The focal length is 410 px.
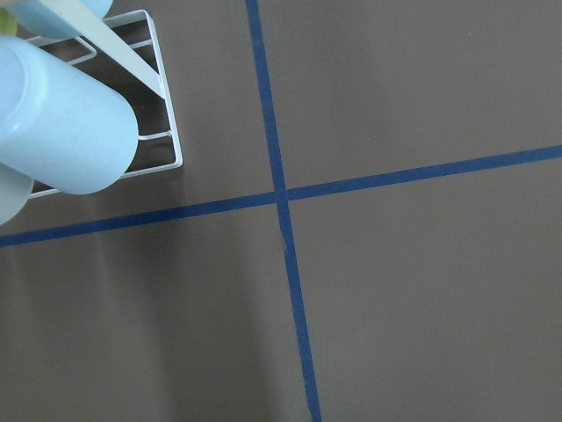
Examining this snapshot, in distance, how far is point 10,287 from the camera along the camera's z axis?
13.89 inches

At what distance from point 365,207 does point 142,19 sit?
0.807 ft

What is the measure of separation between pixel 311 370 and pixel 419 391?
0.091m

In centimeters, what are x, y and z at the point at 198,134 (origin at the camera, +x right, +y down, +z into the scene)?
(-7.0, -6.4, 34.4)

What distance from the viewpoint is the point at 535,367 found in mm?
331

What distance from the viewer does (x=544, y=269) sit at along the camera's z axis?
33.0cm

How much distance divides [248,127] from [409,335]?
8.61 inches

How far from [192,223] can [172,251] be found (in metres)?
0.030

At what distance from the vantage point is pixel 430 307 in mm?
335

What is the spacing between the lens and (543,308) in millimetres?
330

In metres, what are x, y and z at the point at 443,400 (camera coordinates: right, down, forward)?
(0.133, 0.157, 0.335)

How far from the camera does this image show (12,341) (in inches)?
13.89

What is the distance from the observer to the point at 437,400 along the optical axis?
1.098 ft

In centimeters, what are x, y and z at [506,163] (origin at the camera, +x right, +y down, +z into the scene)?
(18.2, -3.7, 33.0)

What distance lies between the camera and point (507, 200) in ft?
1.087

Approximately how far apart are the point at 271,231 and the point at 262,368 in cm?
11.6

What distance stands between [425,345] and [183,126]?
0.894ft

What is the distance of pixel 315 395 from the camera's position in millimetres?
340
